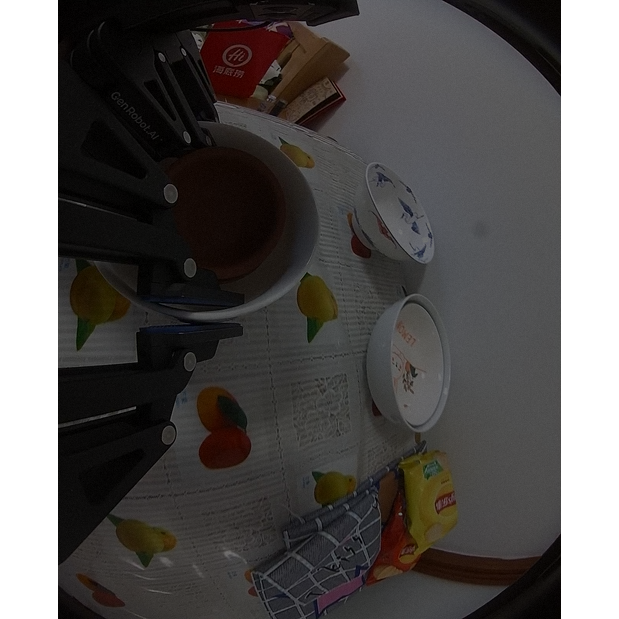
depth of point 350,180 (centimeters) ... 39.1
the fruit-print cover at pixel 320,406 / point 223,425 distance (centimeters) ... 11.5
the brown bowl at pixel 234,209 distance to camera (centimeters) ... 11.9
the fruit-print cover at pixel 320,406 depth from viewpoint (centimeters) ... 26.2
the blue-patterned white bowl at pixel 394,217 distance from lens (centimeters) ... 39.4
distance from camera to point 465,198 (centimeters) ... 31.5
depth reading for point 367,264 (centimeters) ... 36.3
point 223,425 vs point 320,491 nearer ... point 223,425
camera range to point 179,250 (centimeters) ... 7.2
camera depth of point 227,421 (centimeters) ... 20.1
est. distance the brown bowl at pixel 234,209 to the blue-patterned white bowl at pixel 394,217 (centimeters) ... 37.0
